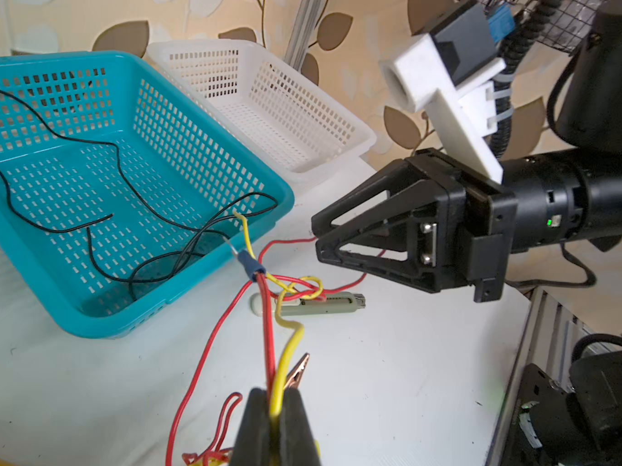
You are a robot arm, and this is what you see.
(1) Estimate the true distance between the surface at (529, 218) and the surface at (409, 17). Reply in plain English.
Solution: The distance is about 59.0cm.
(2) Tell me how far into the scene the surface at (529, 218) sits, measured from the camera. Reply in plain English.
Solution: Looks like 19.4cm.
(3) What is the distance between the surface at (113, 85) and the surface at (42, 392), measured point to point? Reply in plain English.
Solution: My estimate is 38.4cm.
